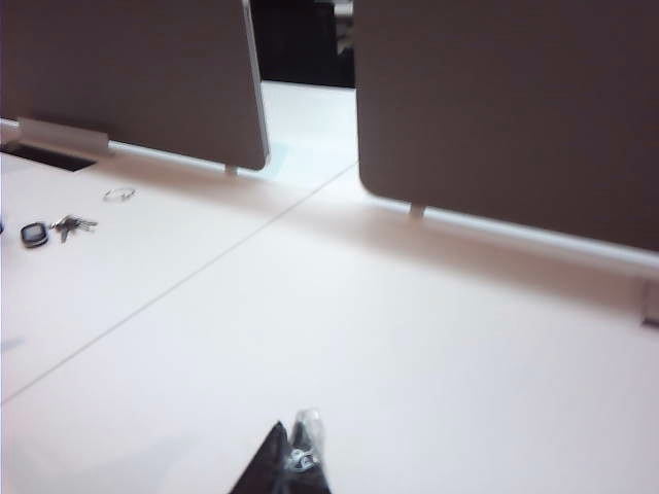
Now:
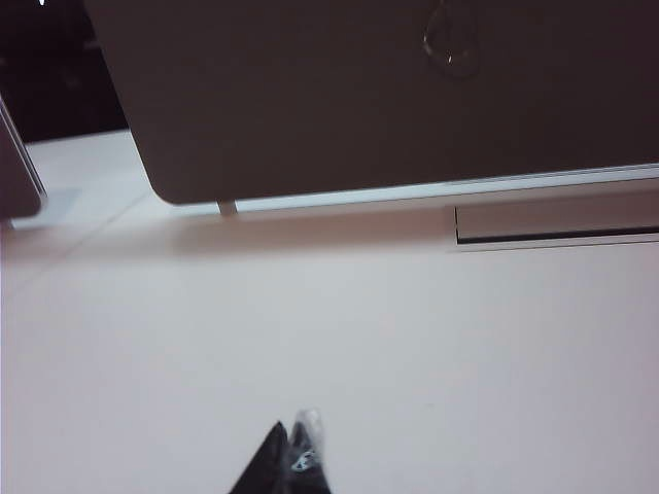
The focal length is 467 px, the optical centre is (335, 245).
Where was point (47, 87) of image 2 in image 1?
[259, 24]
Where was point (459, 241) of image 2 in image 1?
[646, 321]
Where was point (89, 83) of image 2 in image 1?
[294, 27]
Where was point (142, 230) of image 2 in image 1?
[341, 210]
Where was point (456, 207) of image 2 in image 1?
[648, 282]
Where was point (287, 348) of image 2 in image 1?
[466, 377]
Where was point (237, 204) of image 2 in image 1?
[426, 210]
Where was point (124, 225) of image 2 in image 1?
[325, 200]
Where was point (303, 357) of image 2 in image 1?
[479, 391]
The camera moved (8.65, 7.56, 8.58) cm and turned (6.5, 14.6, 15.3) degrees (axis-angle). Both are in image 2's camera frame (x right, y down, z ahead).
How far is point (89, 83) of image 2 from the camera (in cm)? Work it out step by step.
Same point in image 1: (294, 27)
Lens distortion: small
Without the rotation = (294, 27) rotated by (-6.5, -14.6, -15.3) degrees = (122, 110)
Disparity in x = 122 - 89 = 33 px
Pixels from centre = 122 - 335 = -213 px
Depth = (focal length × move right - pixels from centre × move ahead) / disparity = (467 × 8.65 - (-213) × 8.58) / 33 = (4039.55 - (-1827.54)) / 33 = 5867.09 / 33 = 177.8 cm
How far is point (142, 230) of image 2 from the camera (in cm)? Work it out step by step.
Same point in image 1: (341, 210)
Lens distortion: small
Without the rotation = (341, 210) rotated by (-6.5, -14.6, -15.3) degrees = (218, 278)
Disparity in x = 218 - 142 = 76 px
Pixels from centre = 218 - 335 = -117 px
Depth = (focal length × move right - pixels from centre × move ahead) / disparity = (467 × 8.65 - (-117) × 8.58) / 76 = (4039.55 - (-1003.86)) / 76 = 5043.41 / 76 = 66.4 cm
